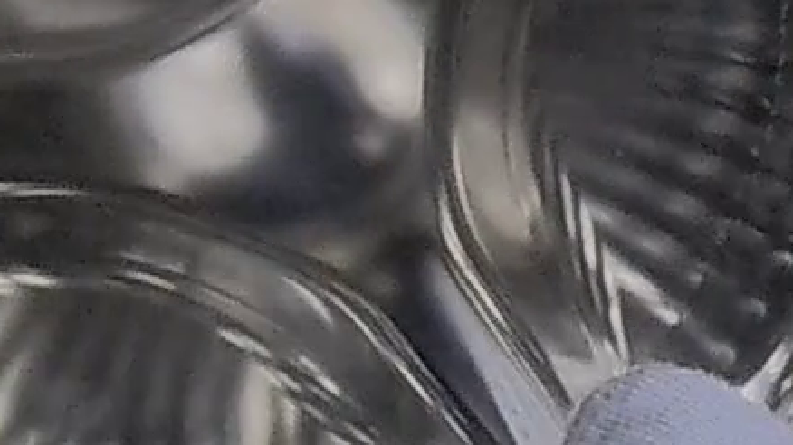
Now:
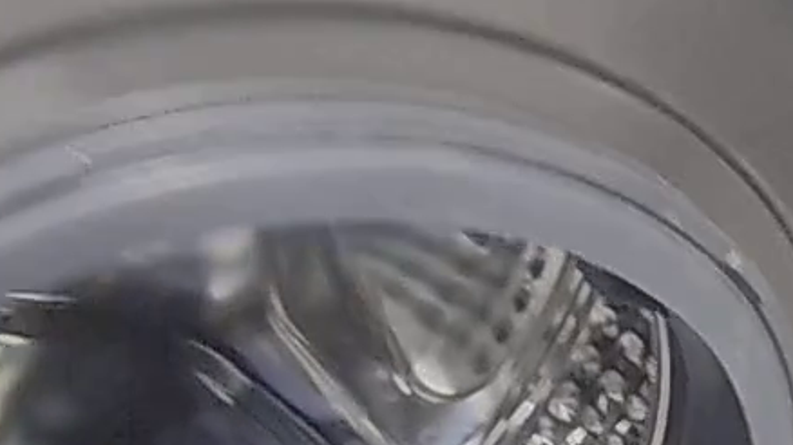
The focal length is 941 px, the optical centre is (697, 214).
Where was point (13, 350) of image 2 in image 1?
[8, 307]
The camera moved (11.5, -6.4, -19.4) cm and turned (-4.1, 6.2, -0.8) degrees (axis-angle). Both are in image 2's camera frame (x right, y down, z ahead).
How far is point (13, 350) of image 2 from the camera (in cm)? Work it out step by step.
Match in image 1: (8, 307)
Lens distortion: too large to triangulate
Depth ≈ 43.2 cm
